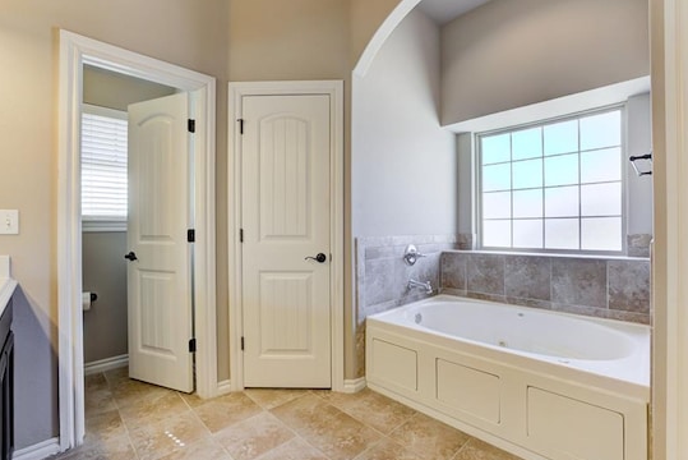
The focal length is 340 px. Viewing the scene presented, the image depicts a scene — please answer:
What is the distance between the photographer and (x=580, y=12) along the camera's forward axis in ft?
7.49

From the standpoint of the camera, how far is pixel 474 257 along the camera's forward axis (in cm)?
289

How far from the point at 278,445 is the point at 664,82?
215 cm

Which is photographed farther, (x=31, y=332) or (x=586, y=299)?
(x=586, y=299)

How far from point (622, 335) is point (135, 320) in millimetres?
3183

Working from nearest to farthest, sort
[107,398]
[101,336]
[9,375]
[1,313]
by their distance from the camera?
[1,313] < [9,375] < [107,398] < [101,336]

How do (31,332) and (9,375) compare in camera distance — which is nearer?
(9,375)

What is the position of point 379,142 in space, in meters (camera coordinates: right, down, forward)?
(0.26, -0.65, 2.49)

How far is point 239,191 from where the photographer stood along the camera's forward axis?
2218 millimetres

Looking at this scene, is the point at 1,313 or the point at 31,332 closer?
the point at 1,313

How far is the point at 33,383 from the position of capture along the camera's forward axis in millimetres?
1572

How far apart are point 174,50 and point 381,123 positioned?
1403 millimetres

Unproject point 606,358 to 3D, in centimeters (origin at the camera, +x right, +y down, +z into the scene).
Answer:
(162, 79, 208)

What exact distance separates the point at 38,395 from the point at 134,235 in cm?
112

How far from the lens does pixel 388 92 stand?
8.41ft

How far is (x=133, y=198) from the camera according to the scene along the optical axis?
2.42m

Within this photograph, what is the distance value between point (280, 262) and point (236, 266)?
283 mm

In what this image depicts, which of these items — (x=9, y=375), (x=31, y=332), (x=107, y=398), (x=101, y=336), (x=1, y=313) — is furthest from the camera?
(x=101, y=336)

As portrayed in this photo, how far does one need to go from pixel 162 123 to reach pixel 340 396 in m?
2.17

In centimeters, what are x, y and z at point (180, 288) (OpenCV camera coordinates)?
(-107, 38, 221)

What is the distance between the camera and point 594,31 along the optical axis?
7.30ft

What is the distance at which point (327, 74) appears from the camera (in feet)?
7.32

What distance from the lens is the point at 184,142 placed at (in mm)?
2186
